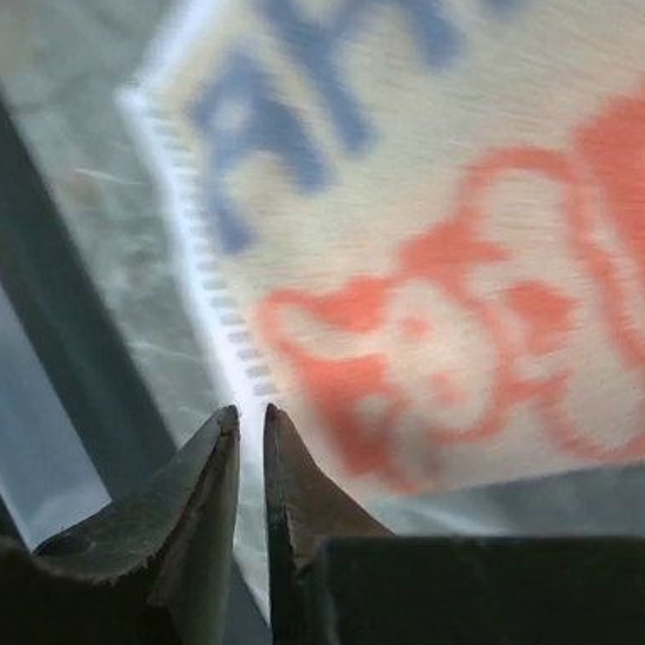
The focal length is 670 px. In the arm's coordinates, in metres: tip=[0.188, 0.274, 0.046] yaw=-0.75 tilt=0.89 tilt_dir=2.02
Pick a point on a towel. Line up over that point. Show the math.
Towel: pixel (480, 181)
Where the gripper would land: (358, 365)
Offset right in the picture: about 0.026 m
Offset up in the picture: about 0.054 m
Picture right, in the arm's axes = (cos(yaw), sin(yaw)) = (cos(-0.75), sin(-0.75)) = (0.732, -0.682)
Picture up, in the arm's axes = (-sin(yaw), cos(yaw)) = (0.682, 0.732)
Move = offset right * picture right + offset up * picture up = 0.026 * (0.732, -0.682) + 0.054 * (0.682, 0.732) = (0.056, 0.022) m
Target = tip + move = (0.188, 0.274) + (0.056, 0.022) = (0.244, 0.296) m
Distance to move = sqrt(0.056^2 + 0.022^2) = 0.060 m
Already lined up (within 0.02 m)? 0.060 >= 0.02, so no
